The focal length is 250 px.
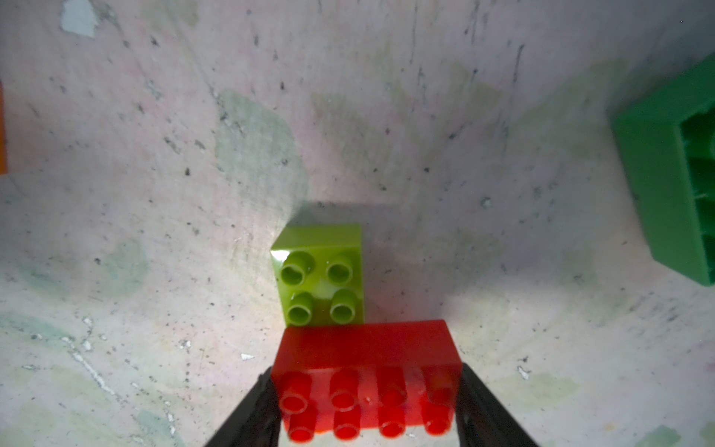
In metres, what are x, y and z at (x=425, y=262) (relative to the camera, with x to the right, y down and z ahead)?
(0.028, 0.013, 0.111)

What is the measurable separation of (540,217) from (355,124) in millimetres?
82

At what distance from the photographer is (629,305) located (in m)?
0.119

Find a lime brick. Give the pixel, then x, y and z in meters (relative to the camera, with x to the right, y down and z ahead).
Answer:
[321, 270], at (-0.013, 0.012, 0.084)

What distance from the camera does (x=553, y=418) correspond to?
5.99 inches

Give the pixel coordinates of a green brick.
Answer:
[658, 174]

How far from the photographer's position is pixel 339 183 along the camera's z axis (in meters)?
0.098

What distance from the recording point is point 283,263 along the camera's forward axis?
81 millimetres

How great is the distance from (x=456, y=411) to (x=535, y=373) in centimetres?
8.3

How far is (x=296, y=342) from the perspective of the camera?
8.5 cm

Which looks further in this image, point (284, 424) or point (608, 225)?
point (608, 225)

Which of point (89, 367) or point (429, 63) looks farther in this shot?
point (89, 367)

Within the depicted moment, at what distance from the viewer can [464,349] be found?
0.426 ft

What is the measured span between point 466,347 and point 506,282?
0.129ft

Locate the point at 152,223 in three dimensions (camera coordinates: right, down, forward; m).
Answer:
(-0.087, -0.003, 0.105)

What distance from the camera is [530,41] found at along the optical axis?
80 mm

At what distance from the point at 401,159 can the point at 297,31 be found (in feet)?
0.168

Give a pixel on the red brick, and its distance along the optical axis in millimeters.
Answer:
(367, 344), 85 millimeters

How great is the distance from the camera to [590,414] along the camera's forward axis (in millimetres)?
151
